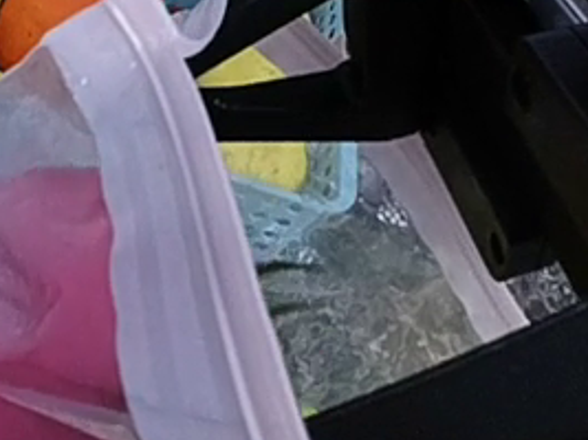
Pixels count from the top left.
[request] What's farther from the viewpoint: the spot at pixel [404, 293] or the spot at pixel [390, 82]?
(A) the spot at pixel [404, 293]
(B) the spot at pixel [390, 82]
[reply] (A)
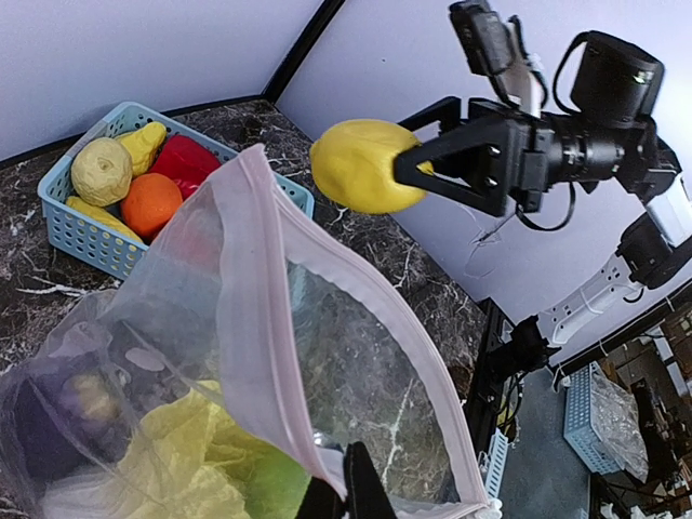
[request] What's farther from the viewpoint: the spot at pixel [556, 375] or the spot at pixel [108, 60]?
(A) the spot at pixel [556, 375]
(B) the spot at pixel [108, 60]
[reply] (A)
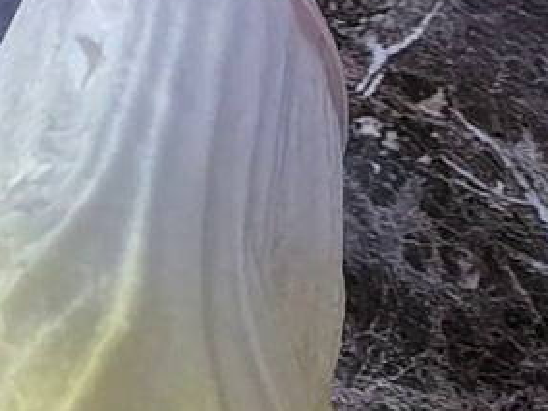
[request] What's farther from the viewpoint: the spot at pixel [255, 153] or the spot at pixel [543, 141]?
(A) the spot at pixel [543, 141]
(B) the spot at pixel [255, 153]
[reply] (A)
